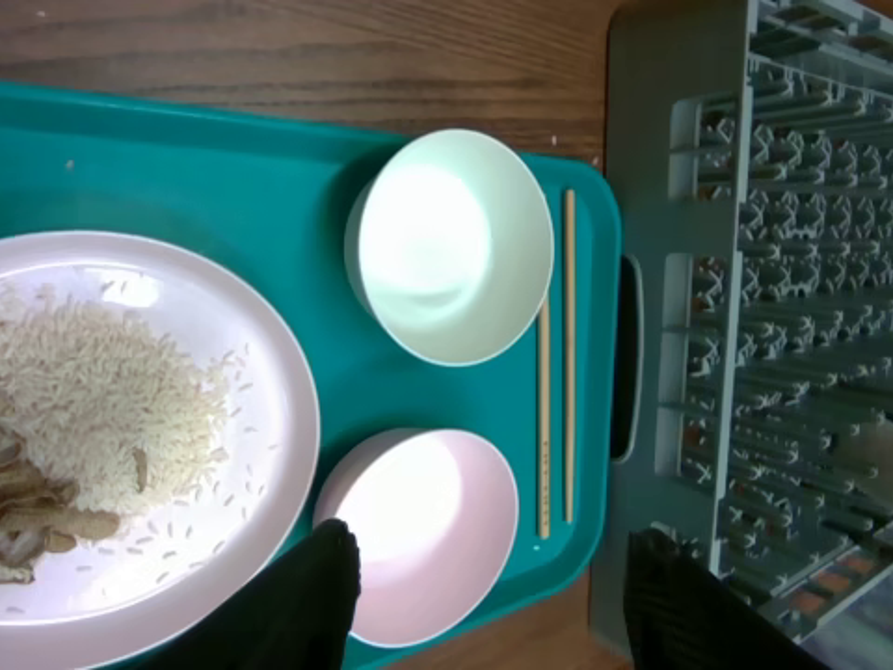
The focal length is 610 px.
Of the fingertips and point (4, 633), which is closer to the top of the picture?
the fingertips
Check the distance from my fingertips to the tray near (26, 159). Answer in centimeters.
approx. 25.5 cm
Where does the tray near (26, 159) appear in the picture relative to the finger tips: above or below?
above
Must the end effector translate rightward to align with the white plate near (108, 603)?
no
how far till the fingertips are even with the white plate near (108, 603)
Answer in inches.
approx. 4.7 in
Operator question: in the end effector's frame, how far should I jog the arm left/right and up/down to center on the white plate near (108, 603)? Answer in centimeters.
left by 17.5 cm, down by 15.7 cm
